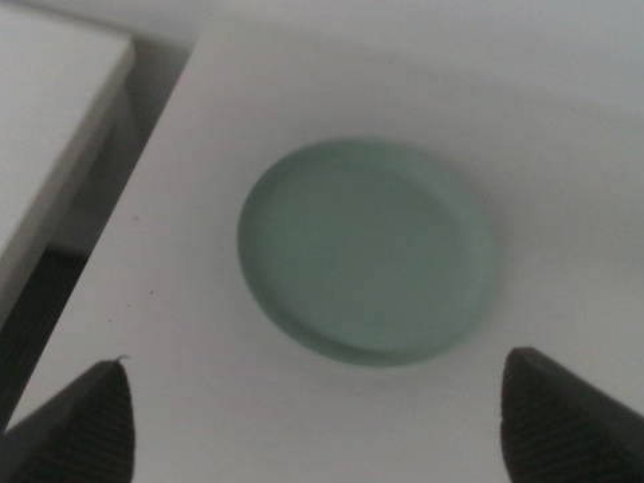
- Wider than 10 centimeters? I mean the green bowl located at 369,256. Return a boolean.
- True
